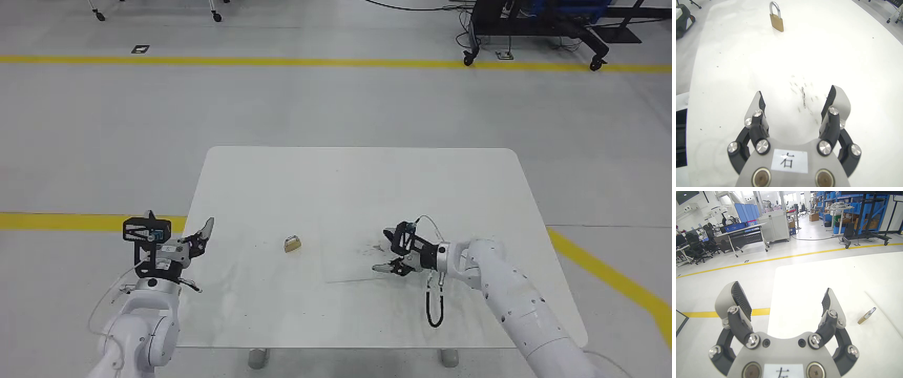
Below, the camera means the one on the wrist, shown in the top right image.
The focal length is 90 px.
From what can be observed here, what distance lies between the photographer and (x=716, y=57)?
20.0 centimetres

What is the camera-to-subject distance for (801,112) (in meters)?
0.141

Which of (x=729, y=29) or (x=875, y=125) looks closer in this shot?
(x=875, y=125)

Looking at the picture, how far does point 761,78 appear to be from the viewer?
170mm

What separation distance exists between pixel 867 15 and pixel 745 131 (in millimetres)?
463

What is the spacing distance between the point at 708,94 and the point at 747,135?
0.160m

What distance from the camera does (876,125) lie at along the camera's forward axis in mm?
131

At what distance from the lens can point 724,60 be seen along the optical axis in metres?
0.194

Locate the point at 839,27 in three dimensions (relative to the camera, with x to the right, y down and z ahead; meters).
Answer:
(0.132, -0.180, 0.235)

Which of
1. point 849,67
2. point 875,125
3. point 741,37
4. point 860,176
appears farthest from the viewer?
point 741,37

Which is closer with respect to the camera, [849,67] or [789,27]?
[849,67]

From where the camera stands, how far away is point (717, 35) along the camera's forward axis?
9.36 inches

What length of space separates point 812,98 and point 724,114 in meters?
0.162

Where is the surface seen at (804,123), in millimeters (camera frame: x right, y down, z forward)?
(19, 54, 134)

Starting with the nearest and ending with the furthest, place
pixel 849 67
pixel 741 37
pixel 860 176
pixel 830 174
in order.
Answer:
pixel 830 174 < pixel 860 176 < pixel 849 67 < pixel 741 37

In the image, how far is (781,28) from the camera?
21.9 centimetres

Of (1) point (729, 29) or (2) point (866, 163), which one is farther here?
(1) point (729, 29)

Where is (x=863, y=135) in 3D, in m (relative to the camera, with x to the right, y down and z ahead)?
(0.107, 0.071, 0.126)

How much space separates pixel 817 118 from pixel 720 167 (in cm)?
17.1

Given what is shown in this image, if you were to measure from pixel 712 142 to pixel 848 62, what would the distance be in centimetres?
29.9

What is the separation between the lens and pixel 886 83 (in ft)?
0.528

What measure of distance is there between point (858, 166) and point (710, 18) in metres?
0.601

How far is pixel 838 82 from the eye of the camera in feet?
0.533
